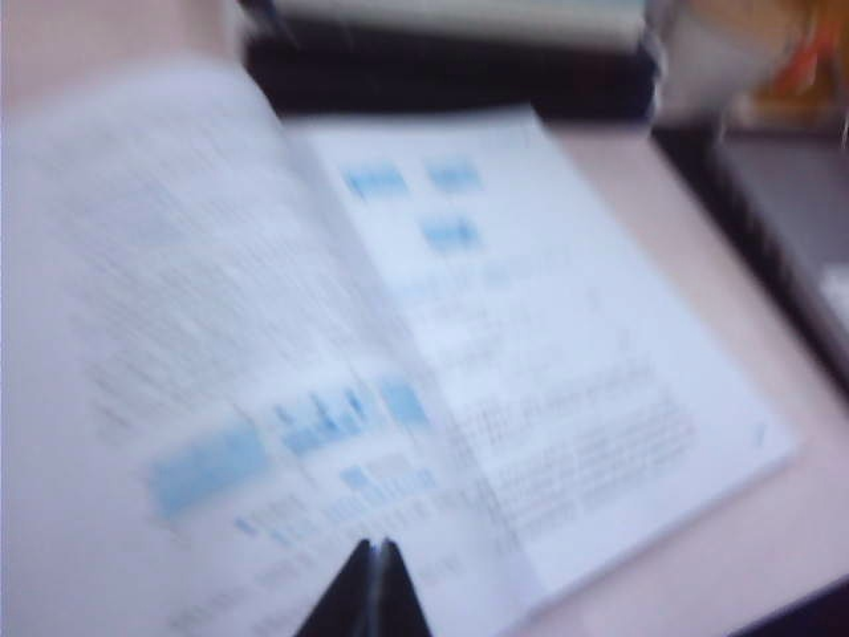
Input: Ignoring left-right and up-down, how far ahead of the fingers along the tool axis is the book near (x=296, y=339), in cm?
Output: 10.9 cm.
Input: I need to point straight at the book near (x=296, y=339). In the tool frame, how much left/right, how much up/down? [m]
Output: 0.039 m left; 0.024 m down.
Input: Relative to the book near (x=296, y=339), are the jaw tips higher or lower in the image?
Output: Lower.
